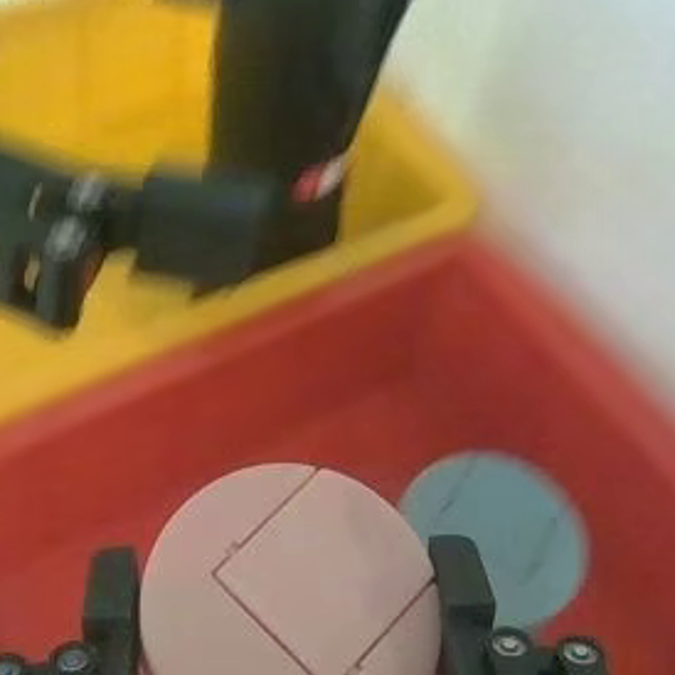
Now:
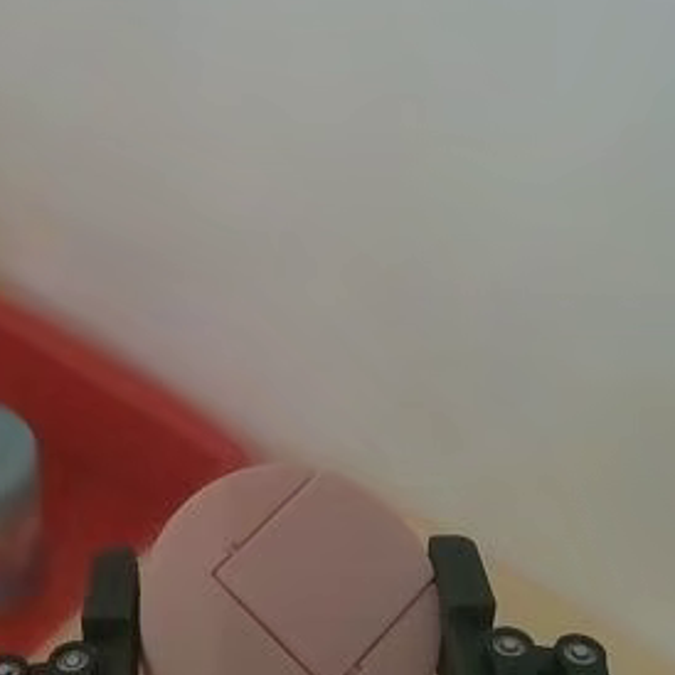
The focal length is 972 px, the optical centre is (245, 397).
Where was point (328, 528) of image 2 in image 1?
moved
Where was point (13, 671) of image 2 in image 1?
on the gripper
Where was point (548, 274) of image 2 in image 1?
out of view
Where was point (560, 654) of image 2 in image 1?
on the gripper
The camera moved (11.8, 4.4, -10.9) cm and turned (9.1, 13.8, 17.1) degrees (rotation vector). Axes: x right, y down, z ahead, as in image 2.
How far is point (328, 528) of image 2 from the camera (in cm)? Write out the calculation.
Same point in image 1: it moved, so can't triangulate
Depth ~ 16.7 cm
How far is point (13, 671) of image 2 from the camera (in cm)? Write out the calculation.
Same point in image 1: it moves with the camera, so can't triangulate
Depth ~ 14.9 cm
